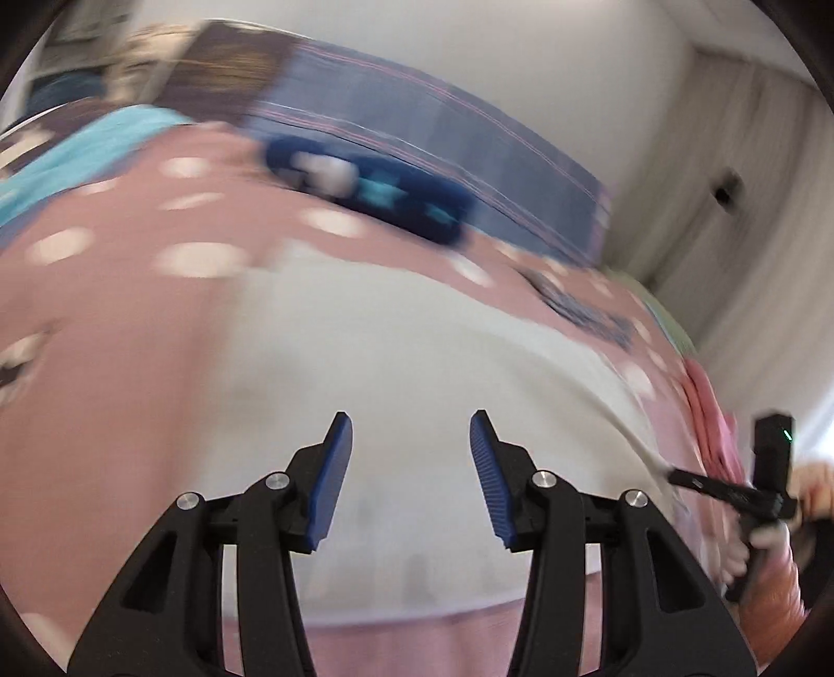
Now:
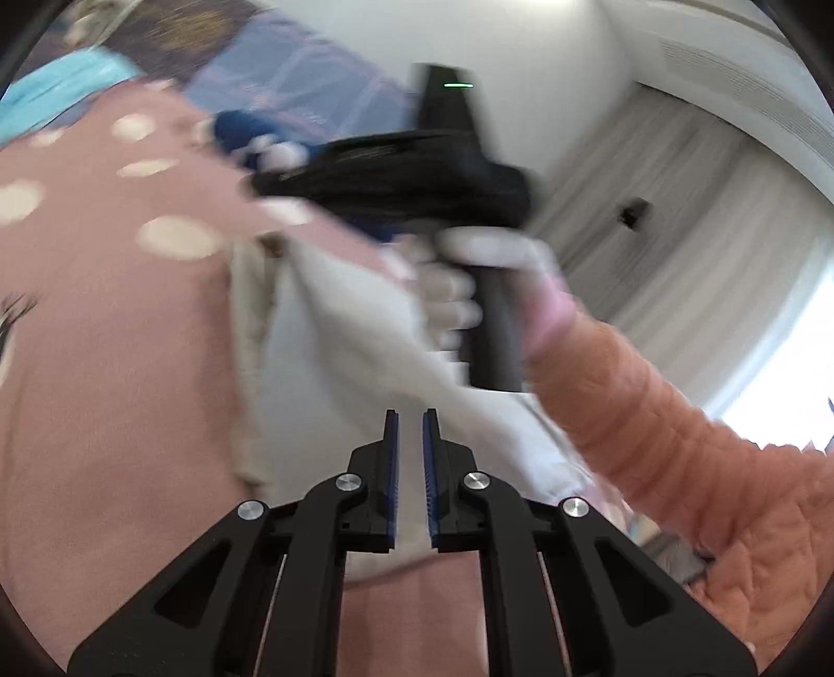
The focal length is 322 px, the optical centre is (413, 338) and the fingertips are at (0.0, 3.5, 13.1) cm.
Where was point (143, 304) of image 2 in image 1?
[152, 322]
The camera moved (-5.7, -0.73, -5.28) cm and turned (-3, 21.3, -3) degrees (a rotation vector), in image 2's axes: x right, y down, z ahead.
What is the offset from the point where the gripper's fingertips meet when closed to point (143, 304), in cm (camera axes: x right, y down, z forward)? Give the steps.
In image 1: (152, 322)
Lens distortion: too large to triangulate
Estimated depth: about 13.6 cm
Right of the camera: about -15.6 cm
Down from the camera: about -1.9 cm
Offset = (right, down, depth) - fingertips = (-15.6, -1.9, 13.6) - (0.0, 3.5, 13.1) = (-15.6, -5.4, 0.5) cm
Between the fingers? no
